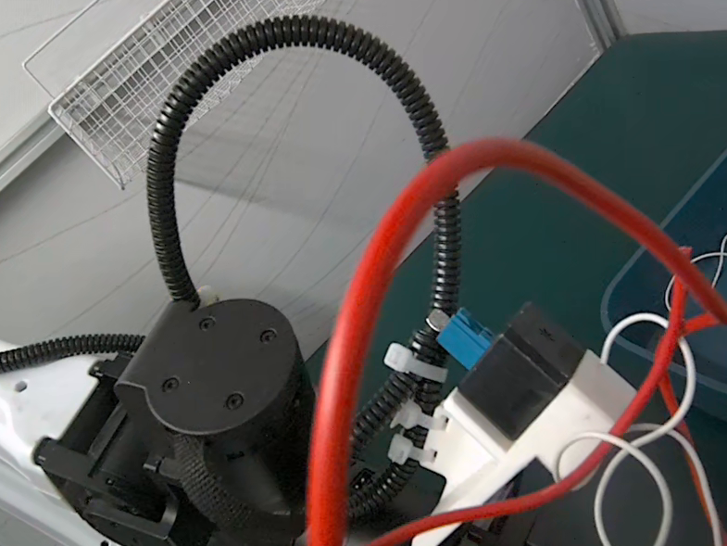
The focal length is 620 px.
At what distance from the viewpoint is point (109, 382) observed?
0.33m

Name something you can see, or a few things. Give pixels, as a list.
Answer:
- red cable [378, 248]

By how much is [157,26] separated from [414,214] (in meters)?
0.65

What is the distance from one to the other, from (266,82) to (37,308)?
35.3 centimetres

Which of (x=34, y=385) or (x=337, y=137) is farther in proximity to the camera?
(x=337, y=137)

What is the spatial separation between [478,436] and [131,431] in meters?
0.17

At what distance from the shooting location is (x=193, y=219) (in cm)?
72.8

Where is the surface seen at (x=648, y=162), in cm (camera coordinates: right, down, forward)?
(30.2, -11.1, 68.0)

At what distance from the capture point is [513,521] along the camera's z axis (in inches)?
9.61

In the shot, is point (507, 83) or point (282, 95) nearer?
point (282, 95)

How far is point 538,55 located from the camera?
0.88m

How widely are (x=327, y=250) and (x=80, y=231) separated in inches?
11.80

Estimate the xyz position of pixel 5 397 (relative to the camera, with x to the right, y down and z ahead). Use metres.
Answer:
(-0.190, 0.061, 0.322)

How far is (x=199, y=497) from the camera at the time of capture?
0.24 m

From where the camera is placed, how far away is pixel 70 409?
31.8 centimetres

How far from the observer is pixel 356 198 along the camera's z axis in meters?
0.81

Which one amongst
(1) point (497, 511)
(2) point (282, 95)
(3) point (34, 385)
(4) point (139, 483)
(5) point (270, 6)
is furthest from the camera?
(2) point (282, 95)

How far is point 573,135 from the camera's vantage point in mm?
793
